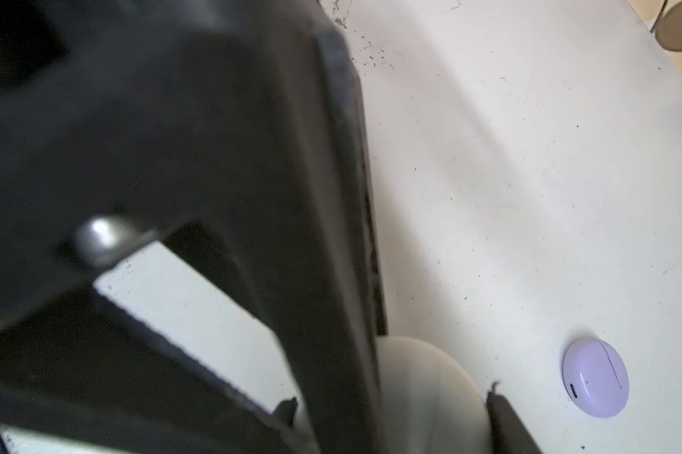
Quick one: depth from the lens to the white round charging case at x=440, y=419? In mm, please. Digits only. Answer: 79
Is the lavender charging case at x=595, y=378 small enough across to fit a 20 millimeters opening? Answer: No.
